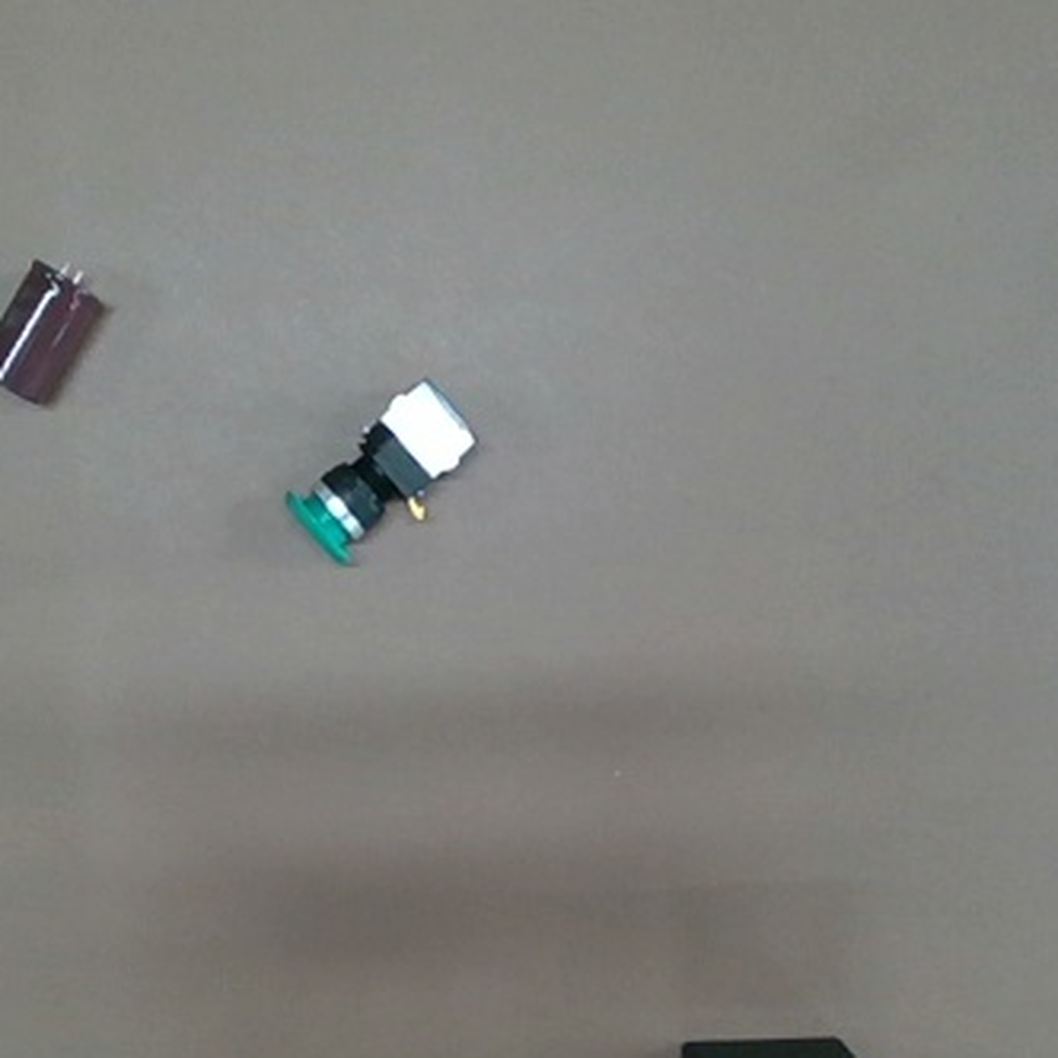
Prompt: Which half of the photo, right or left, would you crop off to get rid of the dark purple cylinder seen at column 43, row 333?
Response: left

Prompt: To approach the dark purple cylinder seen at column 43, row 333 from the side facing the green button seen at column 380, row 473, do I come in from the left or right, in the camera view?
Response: right

